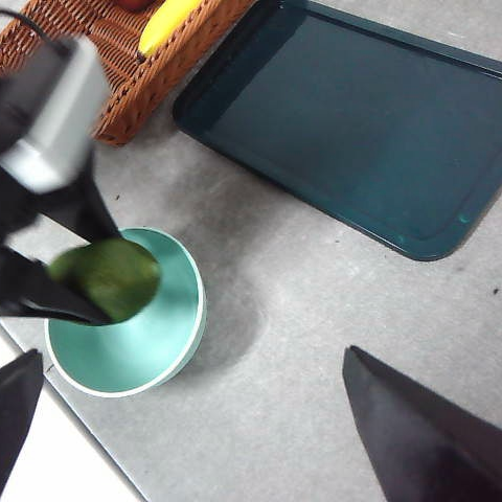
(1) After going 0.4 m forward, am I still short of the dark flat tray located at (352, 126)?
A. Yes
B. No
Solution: B
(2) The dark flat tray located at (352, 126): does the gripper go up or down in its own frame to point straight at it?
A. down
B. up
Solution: B
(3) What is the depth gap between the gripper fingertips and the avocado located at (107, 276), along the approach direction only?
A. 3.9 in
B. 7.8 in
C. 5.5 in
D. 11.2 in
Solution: C
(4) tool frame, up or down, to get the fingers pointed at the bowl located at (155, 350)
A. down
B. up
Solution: A
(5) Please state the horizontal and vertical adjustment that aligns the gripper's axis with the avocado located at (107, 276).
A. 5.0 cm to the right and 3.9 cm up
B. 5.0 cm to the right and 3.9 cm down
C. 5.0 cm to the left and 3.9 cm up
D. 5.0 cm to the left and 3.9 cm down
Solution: D
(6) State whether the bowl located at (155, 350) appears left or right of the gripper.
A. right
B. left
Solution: B
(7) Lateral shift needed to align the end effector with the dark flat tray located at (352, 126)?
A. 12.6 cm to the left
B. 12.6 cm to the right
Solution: B
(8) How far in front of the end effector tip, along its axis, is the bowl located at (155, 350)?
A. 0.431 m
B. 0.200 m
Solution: B
